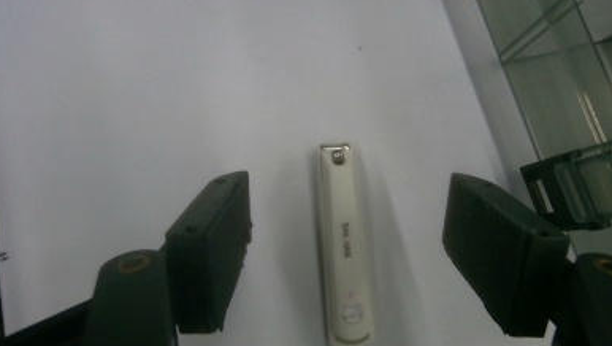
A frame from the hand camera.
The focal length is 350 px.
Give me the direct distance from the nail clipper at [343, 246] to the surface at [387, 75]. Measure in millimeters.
approximately 71 millimeters

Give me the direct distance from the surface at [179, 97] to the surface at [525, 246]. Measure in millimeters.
approximately 121 millimeters

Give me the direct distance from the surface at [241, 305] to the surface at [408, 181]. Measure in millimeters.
approximately 76 millimeters

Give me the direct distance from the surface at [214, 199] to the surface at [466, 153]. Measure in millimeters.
approximately 103 millimeters

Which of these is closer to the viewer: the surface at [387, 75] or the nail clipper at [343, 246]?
the nail clipper at [343, 246]

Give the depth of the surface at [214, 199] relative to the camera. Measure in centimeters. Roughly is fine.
approximately 8 centimeters

